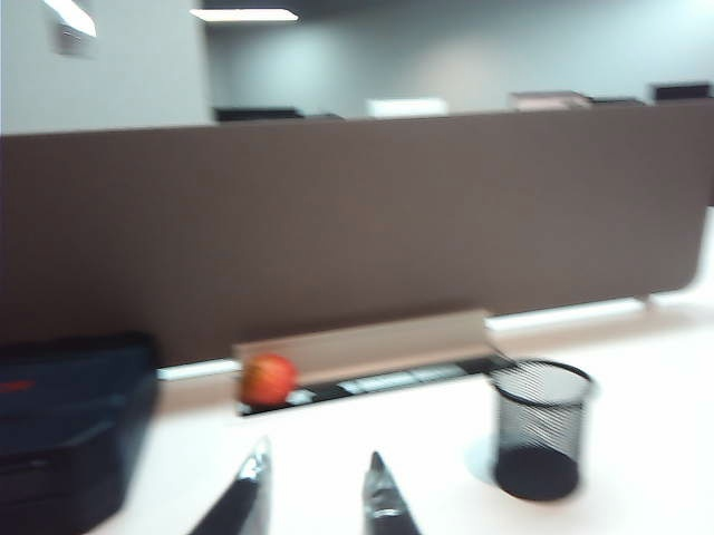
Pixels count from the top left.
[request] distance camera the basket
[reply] 42.8 centimetres
